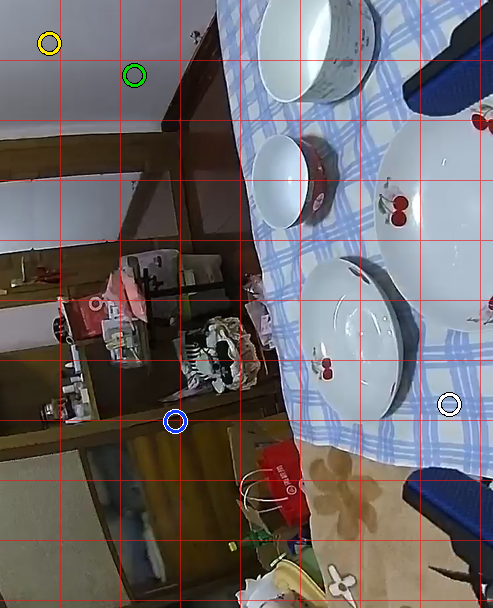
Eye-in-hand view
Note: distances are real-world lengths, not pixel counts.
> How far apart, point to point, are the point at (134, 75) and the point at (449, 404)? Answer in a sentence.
The segment joining the point at (134, 75) and the point at (449, 404) has a length of 2.01 meters.
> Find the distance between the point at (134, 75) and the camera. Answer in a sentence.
Judging by eye, the point at (134, 75) is 1.77 meters from the camera.
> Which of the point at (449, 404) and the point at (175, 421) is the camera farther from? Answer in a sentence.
Comparing the point at (449, 404) with the point at (175, 421), the object at greater depth is the point at (175, 421).
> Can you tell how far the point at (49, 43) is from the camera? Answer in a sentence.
The distance between the lens and the point at (49, 43) is 1.38 meters.
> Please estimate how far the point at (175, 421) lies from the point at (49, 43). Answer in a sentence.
Measured point to point, the point at (175, 421) and the point at (49, 43) are 1.62 meters apart.
